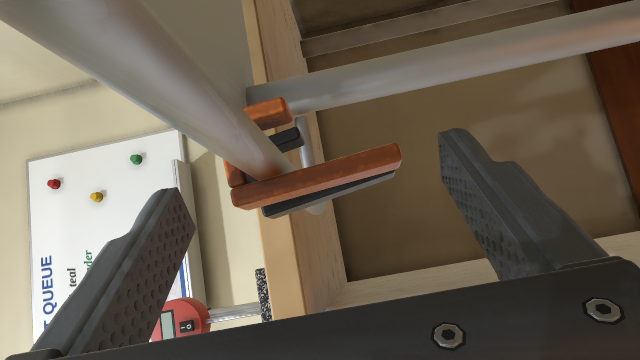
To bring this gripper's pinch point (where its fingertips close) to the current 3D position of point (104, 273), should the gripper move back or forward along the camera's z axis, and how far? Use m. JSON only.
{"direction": "back", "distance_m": 0.042}

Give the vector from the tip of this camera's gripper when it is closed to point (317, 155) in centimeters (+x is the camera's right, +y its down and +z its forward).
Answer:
(-0.1, -5.3, 70.8)

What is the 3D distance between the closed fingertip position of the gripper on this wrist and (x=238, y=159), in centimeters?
3.3

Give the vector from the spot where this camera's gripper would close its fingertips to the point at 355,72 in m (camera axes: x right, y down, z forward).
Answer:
(0.032, -0.087, 0.174)

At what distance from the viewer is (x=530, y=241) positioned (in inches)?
3.45

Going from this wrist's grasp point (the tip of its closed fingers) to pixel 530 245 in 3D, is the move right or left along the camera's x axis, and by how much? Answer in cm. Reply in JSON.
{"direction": "right", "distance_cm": 4.8}

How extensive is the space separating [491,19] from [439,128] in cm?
32.3

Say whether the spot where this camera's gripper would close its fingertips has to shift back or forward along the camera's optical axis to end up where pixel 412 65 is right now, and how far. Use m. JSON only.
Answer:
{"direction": "forward", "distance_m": 0.169}

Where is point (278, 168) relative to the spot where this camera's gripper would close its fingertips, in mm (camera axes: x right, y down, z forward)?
(-13, -6, 11)

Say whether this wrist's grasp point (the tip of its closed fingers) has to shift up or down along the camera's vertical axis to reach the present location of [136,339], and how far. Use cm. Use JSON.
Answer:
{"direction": "down", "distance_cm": 4.1}

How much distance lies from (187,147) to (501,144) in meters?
0.809

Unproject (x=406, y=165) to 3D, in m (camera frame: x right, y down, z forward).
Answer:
(0.216, -0.036, 1.022)

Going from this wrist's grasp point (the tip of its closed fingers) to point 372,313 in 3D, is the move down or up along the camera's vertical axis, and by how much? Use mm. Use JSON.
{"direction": "down", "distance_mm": 20}

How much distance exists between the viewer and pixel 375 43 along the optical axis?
108.7 centimetres

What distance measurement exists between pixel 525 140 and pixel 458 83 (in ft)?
0.707

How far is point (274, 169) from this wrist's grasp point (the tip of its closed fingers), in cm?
1.7

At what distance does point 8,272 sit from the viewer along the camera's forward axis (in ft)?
3.623

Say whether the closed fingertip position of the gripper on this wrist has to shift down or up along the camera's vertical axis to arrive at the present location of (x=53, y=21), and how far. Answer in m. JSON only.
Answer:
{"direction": "up", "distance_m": 0.021}

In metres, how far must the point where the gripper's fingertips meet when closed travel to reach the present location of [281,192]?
0.014

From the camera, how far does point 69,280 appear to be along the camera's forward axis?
1066mm
